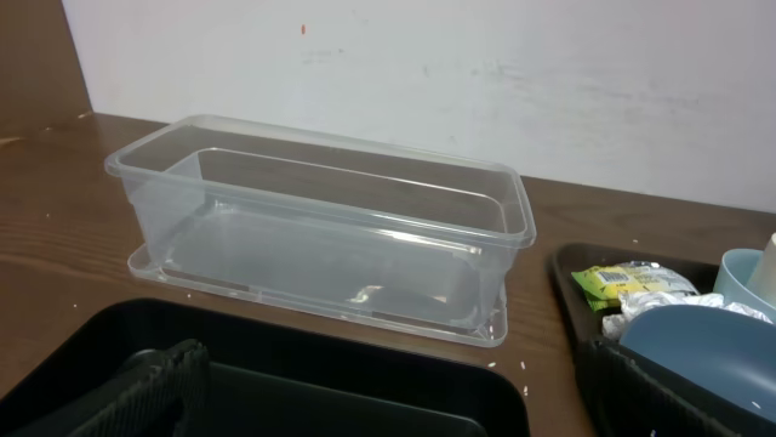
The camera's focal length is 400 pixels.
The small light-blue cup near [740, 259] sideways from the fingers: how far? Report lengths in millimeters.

Right by 336 millimeters

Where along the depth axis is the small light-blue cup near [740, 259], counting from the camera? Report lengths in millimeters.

375 millimeters

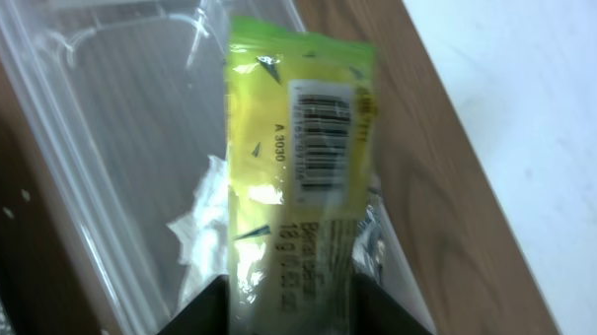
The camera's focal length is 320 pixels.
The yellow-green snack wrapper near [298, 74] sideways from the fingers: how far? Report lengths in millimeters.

Right by 3 millimeters

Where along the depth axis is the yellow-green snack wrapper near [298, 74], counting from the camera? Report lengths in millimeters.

79 millimeters

